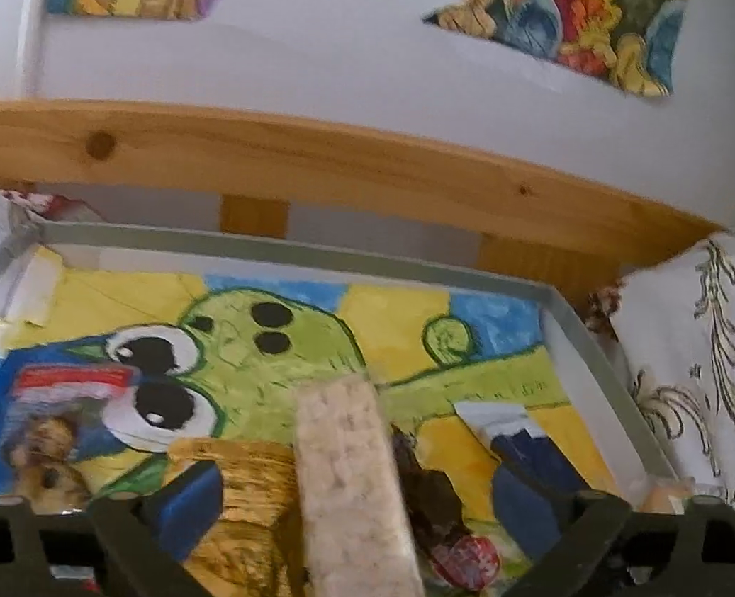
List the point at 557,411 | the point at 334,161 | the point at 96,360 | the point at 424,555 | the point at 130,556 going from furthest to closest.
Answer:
1. the point at 334,161
2. the point at 557,411
3. the point at 96,360
4. the point at 424,555
5. the point at 130,556

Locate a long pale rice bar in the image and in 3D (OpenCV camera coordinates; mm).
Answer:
(345, 445), at (-8, 57, 198)

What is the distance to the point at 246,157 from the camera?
12.56 inches

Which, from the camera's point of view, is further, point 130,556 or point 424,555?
point 424,555

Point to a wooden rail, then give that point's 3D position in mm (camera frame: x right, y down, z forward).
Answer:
(283, 148), at (-53, -95, 321)

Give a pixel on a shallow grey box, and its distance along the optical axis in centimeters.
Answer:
(283, 249), 31.7 centimeters

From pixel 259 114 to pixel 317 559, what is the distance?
262 mm

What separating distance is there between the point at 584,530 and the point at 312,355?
0.214 metres

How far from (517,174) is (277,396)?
22.0 centimetres

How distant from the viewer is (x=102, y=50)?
327 mm

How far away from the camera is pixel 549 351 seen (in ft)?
1.092

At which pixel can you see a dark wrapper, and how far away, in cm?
[434,500], 21.0 cm

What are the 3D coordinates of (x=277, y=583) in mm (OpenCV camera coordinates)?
(-31, 97, 159)

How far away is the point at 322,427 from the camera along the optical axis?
20.8cm

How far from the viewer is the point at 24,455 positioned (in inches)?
6.65

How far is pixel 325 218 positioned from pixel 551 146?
0.212m

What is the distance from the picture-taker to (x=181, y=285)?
302 mm

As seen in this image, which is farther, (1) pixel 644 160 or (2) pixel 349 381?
(1) pixel 644 160

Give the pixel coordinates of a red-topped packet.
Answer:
(64,424)

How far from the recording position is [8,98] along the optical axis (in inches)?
12.54

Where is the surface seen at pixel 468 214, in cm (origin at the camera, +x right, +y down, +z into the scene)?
(6.9, -5.8, 35.5)

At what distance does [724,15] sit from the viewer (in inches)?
14.77

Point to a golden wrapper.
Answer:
[247,508]
